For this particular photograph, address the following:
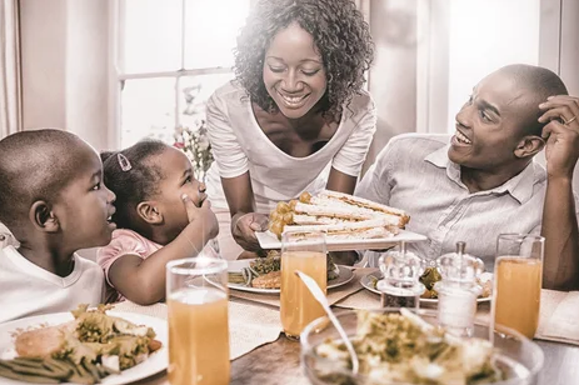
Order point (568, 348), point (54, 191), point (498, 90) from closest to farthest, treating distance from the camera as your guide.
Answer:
1. point (568, 348)
2. point (54, 191)
3. point (498, 90)

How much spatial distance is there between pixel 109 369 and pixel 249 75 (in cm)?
154

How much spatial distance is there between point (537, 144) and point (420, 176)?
1.31 ft

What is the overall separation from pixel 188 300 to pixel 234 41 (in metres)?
2.57

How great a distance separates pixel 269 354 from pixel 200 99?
2581 millimetres

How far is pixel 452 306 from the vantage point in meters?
0.92

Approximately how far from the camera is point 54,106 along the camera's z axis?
3607mm

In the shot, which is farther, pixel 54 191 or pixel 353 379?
pixel 54 191

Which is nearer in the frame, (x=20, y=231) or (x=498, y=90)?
(x=20, y=231)

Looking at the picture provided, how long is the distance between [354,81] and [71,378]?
1.66 metres

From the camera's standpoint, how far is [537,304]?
103 centimetres

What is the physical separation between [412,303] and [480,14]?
1995 mm

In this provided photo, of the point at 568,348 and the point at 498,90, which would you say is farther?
the point at 498,90

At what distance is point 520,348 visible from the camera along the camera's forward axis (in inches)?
27.3

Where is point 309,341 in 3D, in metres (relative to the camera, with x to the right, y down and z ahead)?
(0.03, 0.19, 0.72)

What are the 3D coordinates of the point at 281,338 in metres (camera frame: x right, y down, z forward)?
(-0.01, 0.26, 1.01)

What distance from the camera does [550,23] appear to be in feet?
7.88

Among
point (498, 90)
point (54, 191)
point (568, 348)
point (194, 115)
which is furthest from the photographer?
point (194, 115)

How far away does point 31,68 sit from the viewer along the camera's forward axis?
3.69 meters

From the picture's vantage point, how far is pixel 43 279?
1208 mm

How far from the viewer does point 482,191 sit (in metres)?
1.88

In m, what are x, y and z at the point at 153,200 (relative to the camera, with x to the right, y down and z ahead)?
(-0.39, 0.02, 1.60)

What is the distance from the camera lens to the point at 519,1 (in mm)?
2465
